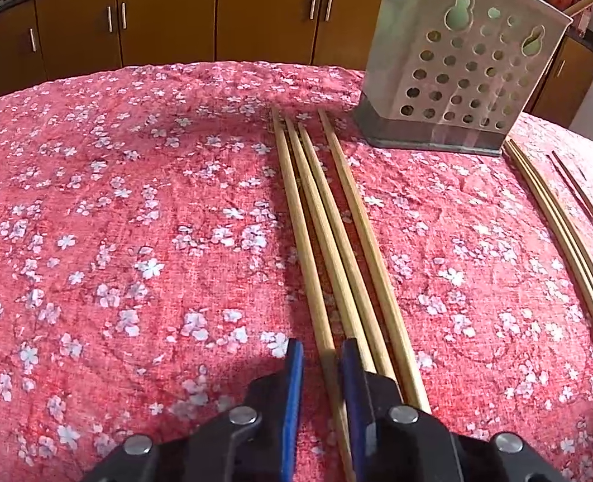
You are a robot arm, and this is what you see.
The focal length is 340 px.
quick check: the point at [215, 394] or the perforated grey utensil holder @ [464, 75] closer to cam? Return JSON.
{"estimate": "point at [215, 394]"}

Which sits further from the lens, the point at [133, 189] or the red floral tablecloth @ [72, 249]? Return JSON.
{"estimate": "point at [133, 189]"}

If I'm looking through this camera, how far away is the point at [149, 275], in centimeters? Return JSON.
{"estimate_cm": 14.7}

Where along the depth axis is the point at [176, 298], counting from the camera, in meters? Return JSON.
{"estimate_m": 0.141}

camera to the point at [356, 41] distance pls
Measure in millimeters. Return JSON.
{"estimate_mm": 1193}

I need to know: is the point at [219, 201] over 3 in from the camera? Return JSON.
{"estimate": true}

